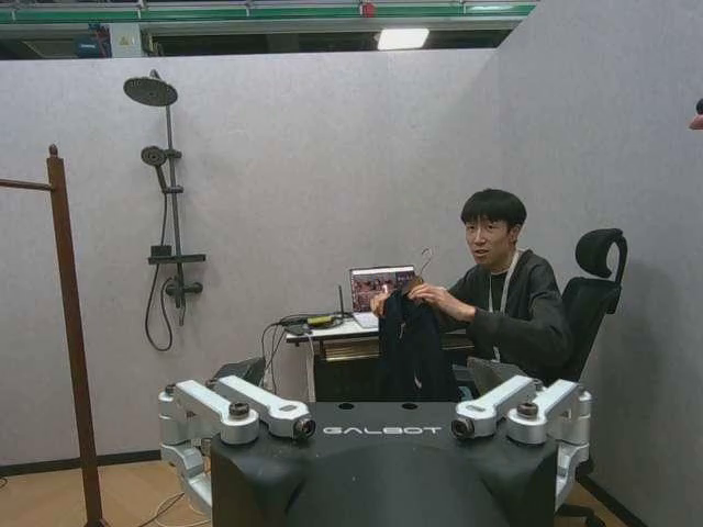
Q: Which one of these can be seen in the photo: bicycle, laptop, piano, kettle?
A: Laptop
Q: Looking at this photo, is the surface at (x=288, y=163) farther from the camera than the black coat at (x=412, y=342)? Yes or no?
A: Yes.
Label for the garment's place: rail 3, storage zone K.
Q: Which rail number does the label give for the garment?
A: Rail 3
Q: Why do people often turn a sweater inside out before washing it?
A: To protect the outer surface
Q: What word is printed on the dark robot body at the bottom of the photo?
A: GALBOT
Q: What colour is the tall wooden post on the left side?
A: Brown
